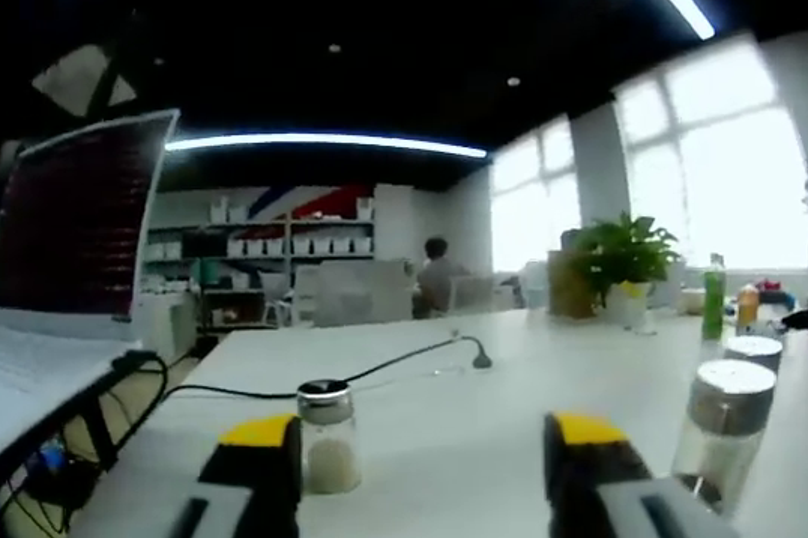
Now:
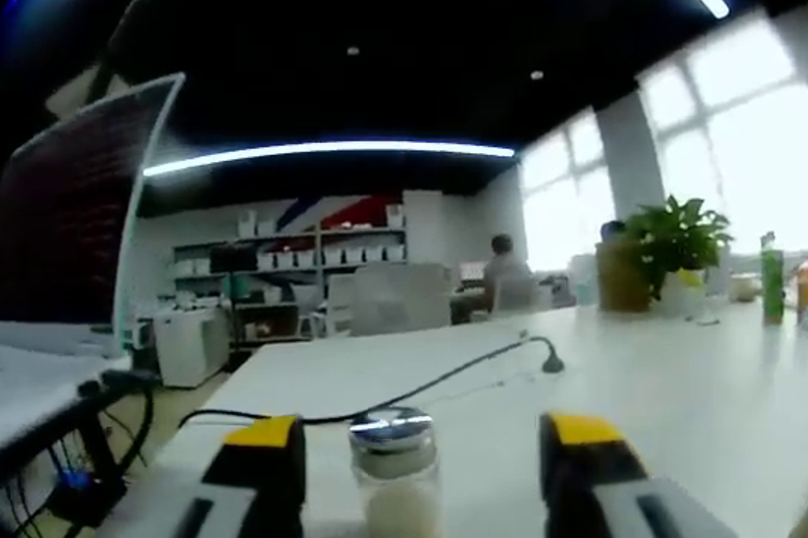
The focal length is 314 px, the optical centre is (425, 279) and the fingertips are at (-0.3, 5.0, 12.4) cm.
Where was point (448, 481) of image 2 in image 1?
[372, 444]
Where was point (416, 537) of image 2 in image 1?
[341, 473]
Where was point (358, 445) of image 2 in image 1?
[307, 402]
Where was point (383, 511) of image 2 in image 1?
[319, 451]
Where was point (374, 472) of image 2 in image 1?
[312, 420]
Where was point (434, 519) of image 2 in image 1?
[352, 458]
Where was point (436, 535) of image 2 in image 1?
[355, 474]
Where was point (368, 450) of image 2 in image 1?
[308, 404]
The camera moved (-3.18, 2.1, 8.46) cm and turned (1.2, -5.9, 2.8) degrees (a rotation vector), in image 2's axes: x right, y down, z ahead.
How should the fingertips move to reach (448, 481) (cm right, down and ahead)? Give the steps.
In image 1: (372, 444)
Lens distortion: too large to triangulate
Estimated depth ≈ 21.4 cm
Right of the camera ≈ 1.8 cm
Down from the camera ≈ 16.2 cm
From the fingertips = (right, down, depth) - fingertips = (1.8, 16.2, 21.4) - (-0.3, 5.0, 12.4) = (2.1, 11.2, 9.0) cm
Is that point where the fingertips would close? no
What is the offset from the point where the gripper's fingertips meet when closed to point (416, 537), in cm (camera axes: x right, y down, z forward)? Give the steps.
In image 1: (341, 473)
Lens distortion: too large to triangulate
Estimated depth ≈ 13.0 cm
Right of the camera ≈ -0.5 cm
Down from the camera ≈ 14.2 cm
From the fingertips = (right, down, depth) - fingertips = (-0.5, 14.2, 13.0) - (-0.3, 5.0, 12.4) = (-0.2, 9.2, 0.6) cm
Is that point where the fingertips would close? no
